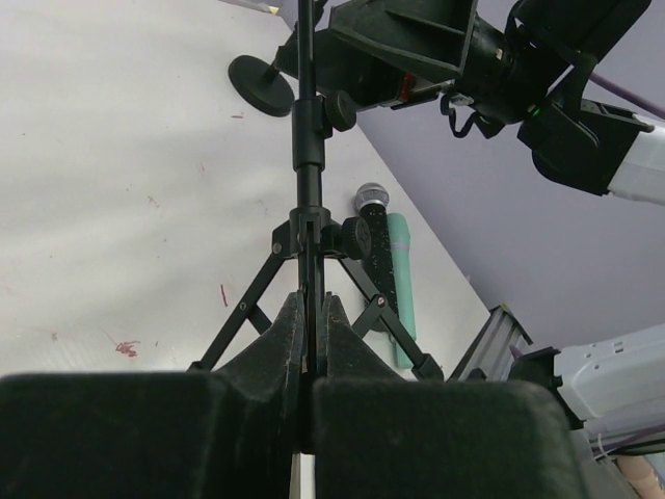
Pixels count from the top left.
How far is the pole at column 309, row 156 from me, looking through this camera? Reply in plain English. 160 mm.
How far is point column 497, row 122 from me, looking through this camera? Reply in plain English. 340 mm.
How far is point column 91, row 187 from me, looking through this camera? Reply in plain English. 364 mm.
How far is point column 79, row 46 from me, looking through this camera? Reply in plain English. 437 mm.
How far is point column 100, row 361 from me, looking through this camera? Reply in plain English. 300 mm.
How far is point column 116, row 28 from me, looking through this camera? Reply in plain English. 489 mm.
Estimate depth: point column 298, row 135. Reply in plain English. It's 163 mm away.
